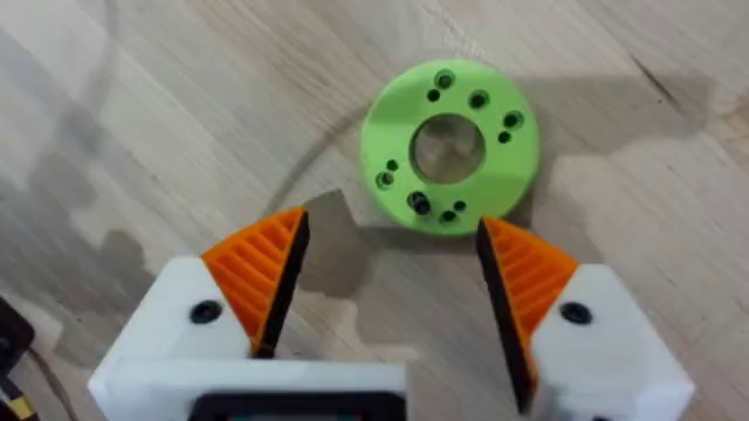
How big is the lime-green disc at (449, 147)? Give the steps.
Actual size ≈ 8.5 cm
Edge pixels: (362, 147), (538, 147)
Apparent size = 538 − 362 = 176 px
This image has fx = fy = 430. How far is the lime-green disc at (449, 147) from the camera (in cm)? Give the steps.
Depth = focal length × actual size / apparent size = 430 × 8.5 / 176 = 20.8 cm
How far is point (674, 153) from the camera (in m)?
0.212
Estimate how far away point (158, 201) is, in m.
0.261
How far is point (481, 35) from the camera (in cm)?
21.5
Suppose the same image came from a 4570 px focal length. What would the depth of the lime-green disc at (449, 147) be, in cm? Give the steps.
Depth = focal length × actual size / apparent size = 4570 × 8.5 / 176 = 220.7 cm
